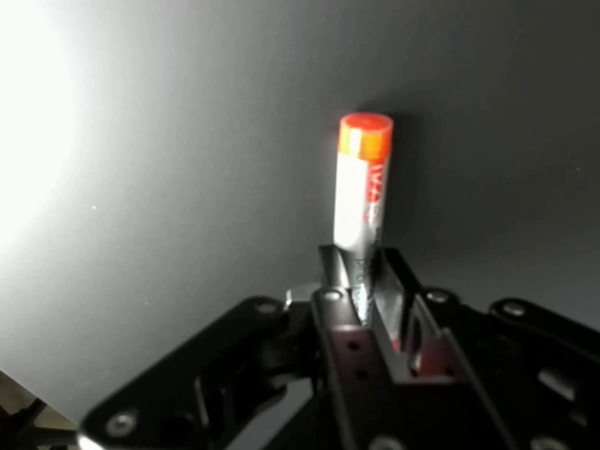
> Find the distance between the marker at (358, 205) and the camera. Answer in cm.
The estimated depth of the marker at (358, 205) from the camera is 15.5cm.
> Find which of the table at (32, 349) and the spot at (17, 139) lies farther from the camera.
Of the table at (32, 349) and the spot at (17, 139), the more remote from the camera is the table at (32, 349).
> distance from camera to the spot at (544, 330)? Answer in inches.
Relative to the camera, the spot at (544, 330) sits at a depth of 4.5in.
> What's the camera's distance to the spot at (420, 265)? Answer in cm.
The depth of the spot at (420, 265) is 20.2cm.
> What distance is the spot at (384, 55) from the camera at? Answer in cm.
In camera coordinates, the spot at (384, 55) has a depth of 15.0cm.
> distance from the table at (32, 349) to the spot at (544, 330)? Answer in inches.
A straight line from the table at (32, 349) to the spot at (544, 330) would be 8.7in long.
